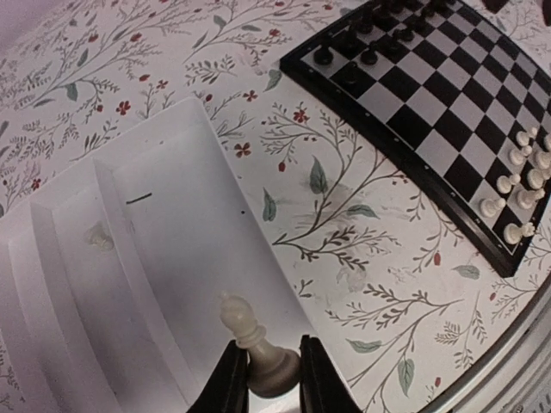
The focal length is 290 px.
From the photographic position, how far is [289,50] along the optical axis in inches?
10.49

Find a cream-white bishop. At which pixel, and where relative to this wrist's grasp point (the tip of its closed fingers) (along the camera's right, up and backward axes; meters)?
[244, 325], offset (-0.009, 0.015, 0.011)

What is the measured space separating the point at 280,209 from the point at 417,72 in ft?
0.60

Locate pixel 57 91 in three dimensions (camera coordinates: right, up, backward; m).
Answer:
(-0.261, 0.134, -0.272)

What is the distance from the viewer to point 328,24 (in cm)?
27.6

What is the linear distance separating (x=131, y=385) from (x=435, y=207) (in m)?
0.29

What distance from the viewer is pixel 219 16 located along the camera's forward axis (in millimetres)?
285

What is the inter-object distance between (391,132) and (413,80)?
2.60 inches

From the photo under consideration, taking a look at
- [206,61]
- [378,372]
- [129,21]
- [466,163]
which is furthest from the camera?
[129,21]

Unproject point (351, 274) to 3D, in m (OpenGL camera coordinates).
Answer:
(0.059, -0.054, -0.211)

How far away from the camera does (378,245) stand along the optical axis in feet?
0.71

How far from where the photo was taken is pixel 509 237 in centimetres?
18.9

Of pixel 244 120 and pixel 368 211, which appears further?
pixel 244 120

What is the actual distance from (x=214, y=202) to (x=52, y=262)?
0.16 meters

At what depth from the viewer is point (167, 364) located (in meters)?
0.19

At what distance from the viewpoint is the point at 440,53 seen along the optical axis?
0.24m

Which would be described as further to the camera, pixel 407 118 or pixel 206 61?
pixel 206 61

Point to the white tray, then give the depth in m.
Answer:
(164,258), 0.217 m

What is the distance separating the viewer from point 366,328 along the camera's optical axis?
20.0 centimetres
